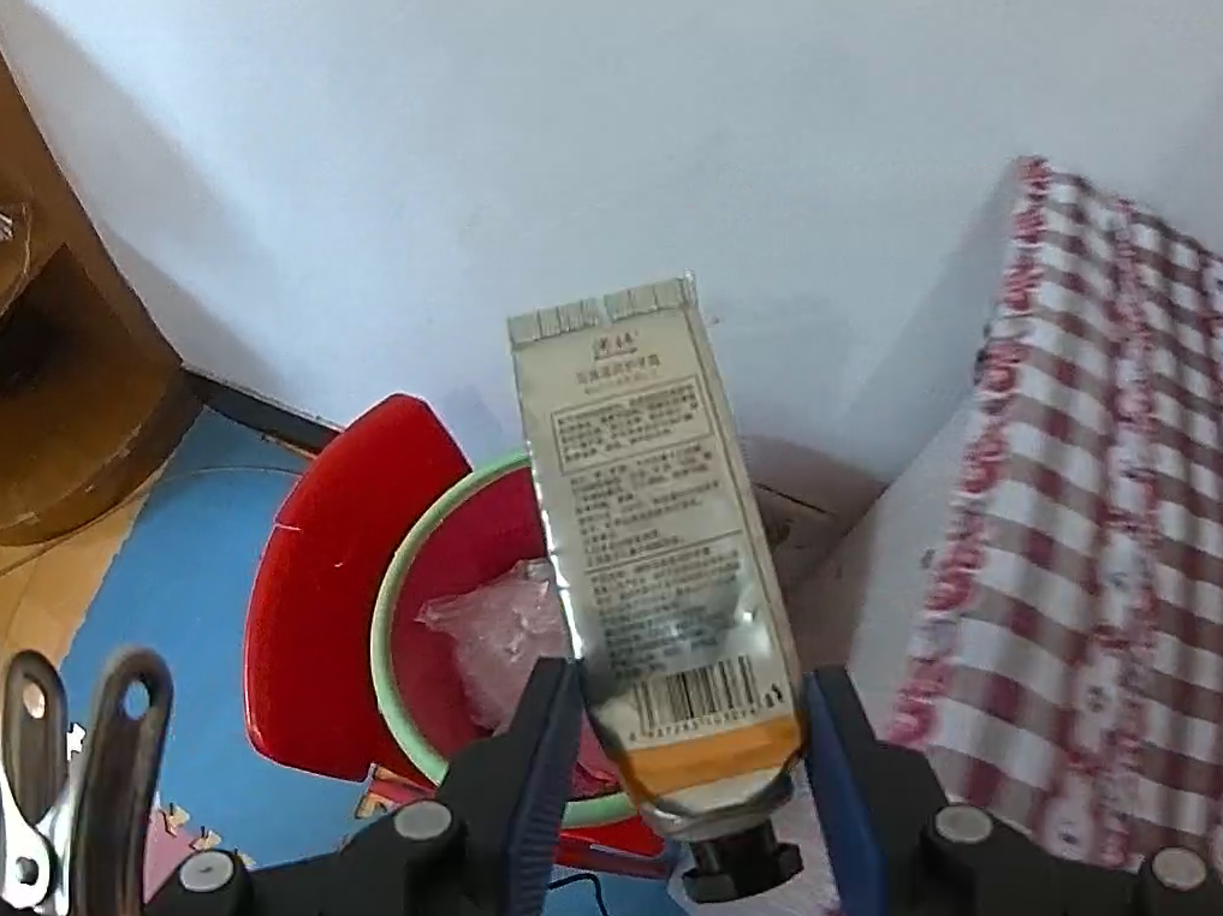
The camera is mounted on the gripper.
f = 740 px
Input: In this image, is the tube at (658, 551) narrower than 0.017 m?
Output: no
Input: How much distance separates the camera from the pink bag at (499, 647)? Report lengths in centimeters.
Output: 50.1 cm
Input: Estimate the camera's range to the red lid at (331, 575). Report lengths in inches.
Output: 18.5 in
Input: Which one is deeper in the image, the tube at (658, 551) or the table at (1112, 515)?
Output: the table
